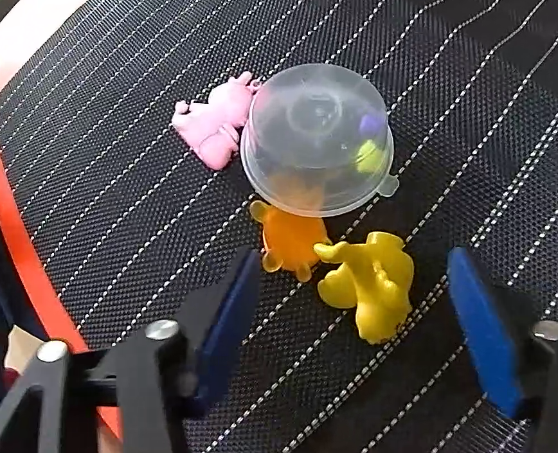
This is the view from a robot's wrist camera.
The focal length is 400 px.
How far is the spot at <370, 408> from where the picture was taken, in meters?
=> Maybe 0.134 m.
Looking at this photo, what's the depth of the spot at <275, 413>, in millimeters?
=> The camera is 141 mm from the spot at <275, 413>.
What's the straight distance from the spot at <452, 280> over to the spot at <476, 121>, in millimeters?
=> Around 77 mm.
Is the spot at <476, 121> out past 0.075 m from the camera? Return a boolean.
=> True
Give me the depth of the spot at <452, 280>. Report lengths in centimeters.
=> Roughly 10.6 cm.
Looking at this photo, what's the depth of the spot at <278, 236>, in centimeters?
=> 14.8 cm, roughly.
